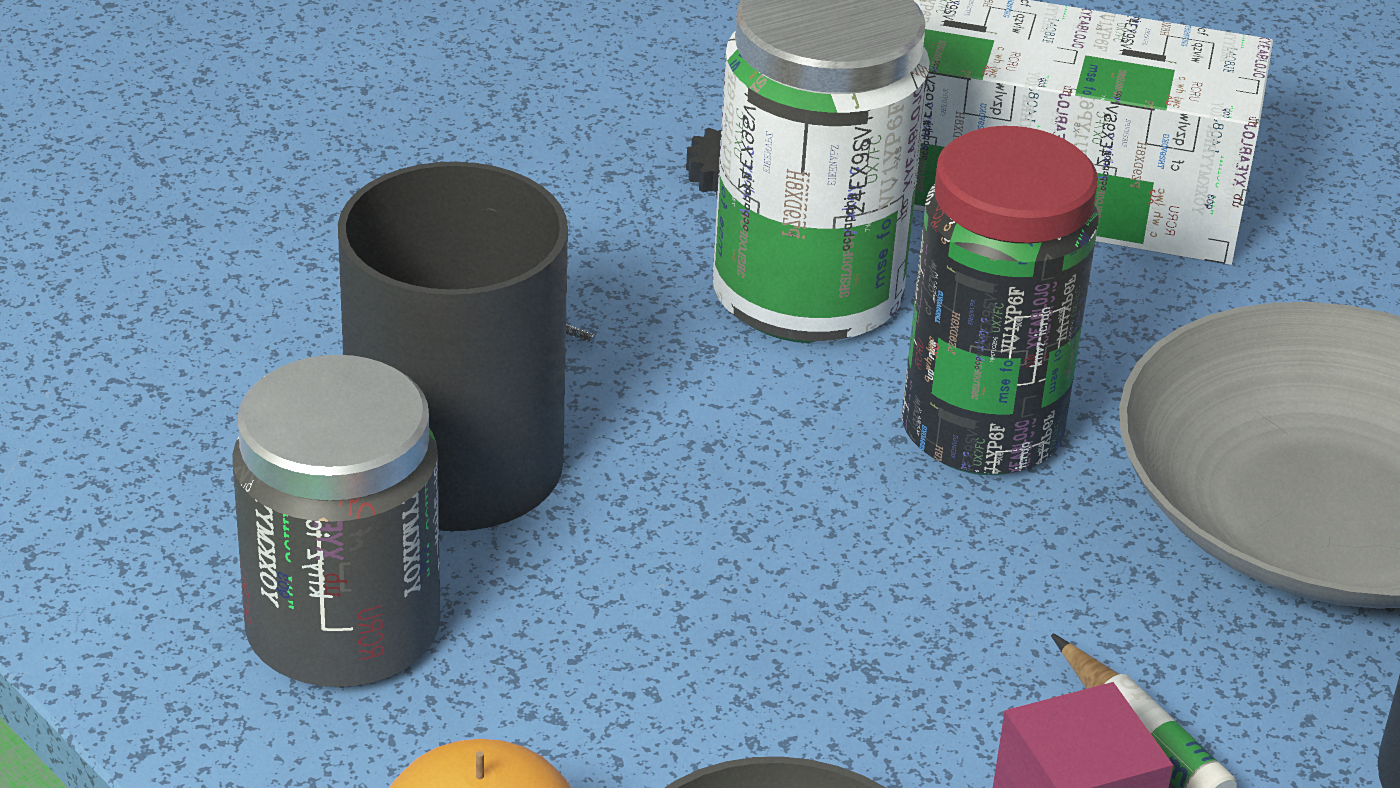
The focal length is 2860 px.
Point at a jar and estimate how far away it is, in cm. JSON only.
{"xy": [819, 164], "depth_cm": 113.0}
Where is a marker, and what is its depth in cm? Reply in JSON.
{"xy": [1157, 722], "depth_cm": 100.4}
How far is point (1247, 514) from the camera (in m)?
1.113
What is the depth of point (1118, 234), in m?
1.254
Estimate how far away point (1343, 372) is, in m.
1.165
